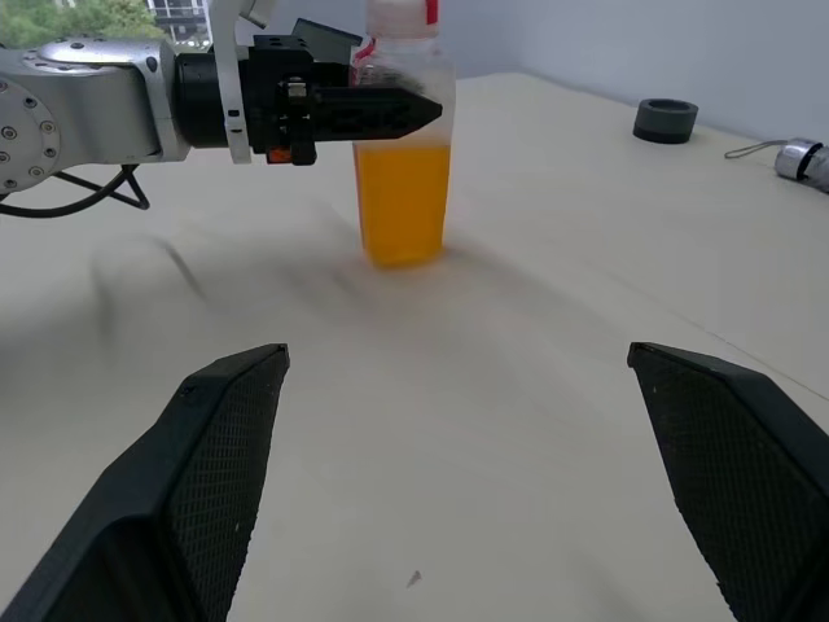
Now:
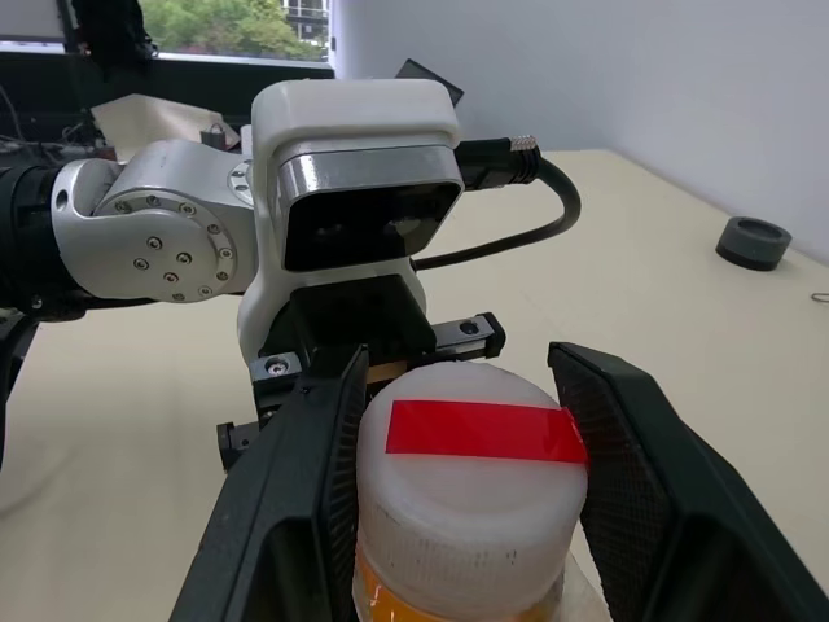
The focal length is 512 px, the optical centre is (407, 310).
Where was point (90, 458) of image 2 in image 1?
[52, 412]
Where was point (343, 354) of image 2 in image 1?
on the gripper
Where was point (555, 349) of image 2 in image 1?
on the gripper
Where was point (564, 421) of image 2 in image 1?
on the gripper
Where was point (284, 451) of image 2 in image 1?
on the gripper
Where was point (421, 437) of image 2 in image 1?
out of view
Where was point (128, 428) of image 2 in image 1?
[89, 378]
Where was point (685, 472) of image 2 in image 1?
on the gripper
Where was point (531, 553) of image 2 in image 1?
moved
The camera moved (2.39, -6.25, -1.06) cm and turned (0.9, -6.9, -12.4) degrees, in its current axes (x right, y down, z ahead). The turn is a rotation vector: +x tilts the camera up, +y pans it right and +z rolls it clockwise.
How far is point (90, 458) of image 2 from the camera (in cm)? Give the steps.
In image 1: (52, 412)
Lens distortion: small
Corrected for the turn = (52, 412) rotated by (-0.9, 6.9, 12.4) degrees = (123, 346)
Parallax in y = 346 - 458 = -112 px
Pixels from centre = 346 - 310 = 36 px
Depth = (focal length × move down - pixels from centre × move ahead) / parallax = (512 × (-6.25) - 36 × (-1.06)) / (-112) = (-3200 - (-38.16)) / (-112) = -3161.84 / (-112) = 28.2 cm
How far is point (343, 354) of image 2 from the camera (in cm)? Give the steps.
In image 1: it moves with the camera, so can't triangulate
Depth ≈ 9.1 cm
